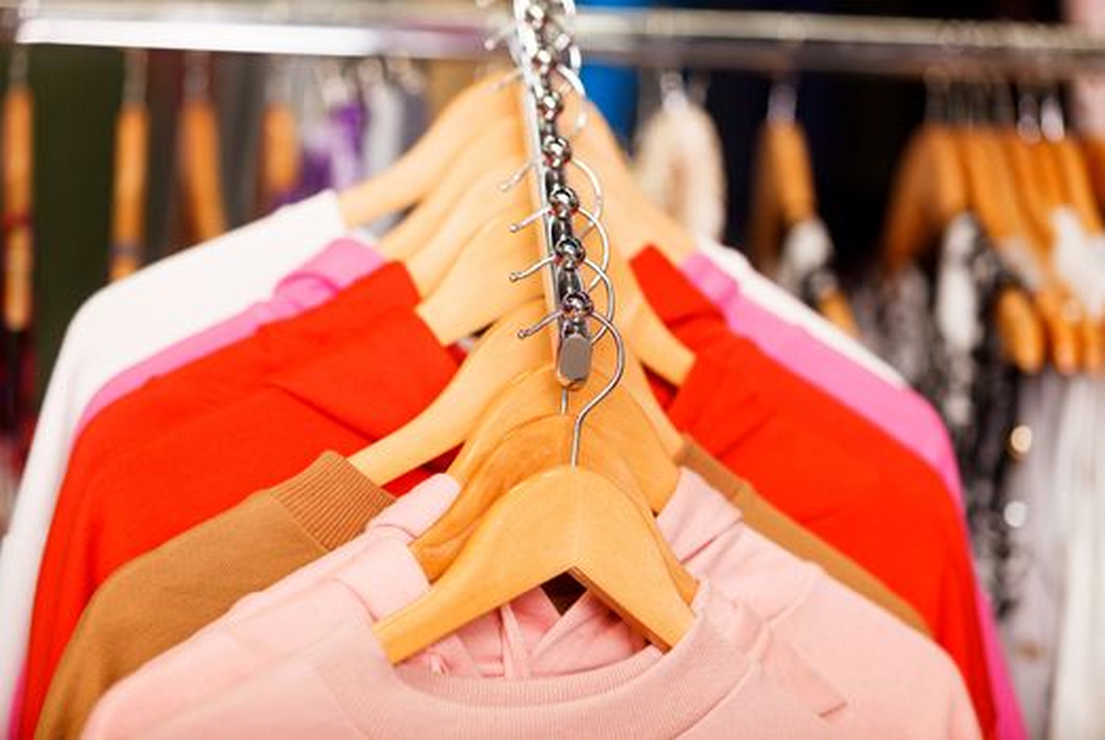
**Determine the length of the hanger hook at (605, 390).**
about 0.09 m

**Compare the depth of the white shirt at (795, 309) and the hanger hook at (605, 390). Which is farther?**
the white shirt

